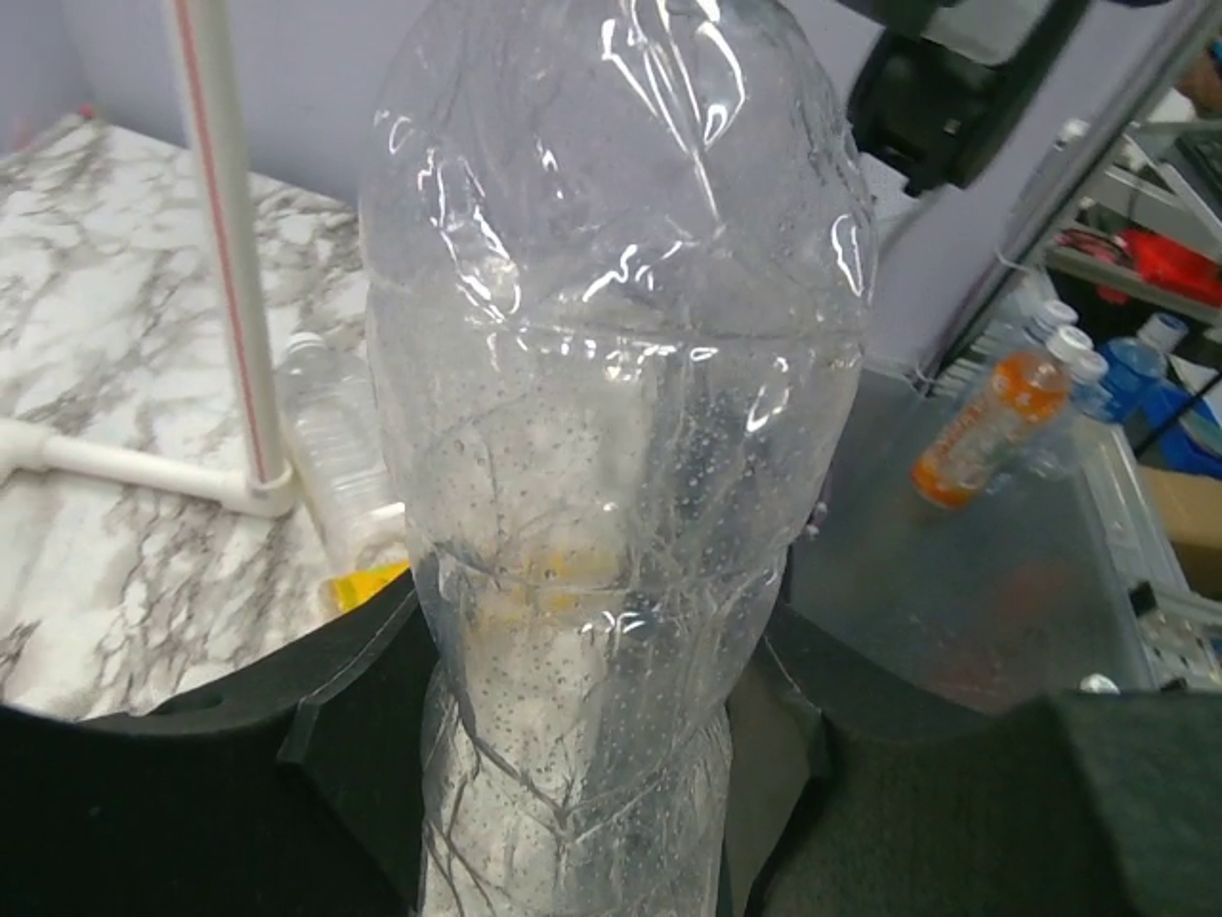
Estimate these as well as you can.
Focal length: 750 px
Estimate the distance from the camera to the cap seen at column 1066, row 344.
Roughly 656 millimeters from the viewpoint.

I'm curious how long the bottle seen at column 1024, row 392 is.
Around 211 millimeters long.

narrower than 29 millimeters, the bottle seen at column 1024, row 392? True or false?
False.

